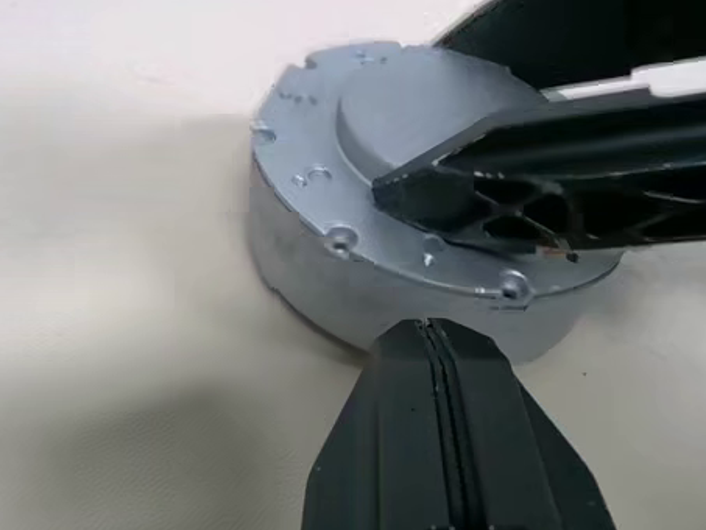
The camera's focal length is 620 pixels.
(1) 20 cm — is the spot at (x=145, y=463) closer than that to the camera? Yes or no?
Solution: Yes
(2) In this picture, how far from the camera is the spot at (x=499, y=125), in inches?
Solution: 4.1 in
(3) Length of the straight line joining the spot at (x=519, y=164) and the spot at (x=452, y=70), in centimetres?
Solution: 5.9 cm
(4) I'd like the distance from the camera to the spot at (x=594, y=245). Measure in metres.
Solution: 0.107 m
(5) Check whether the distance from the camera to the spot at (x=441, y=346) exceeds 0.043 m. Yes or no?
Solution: Yes
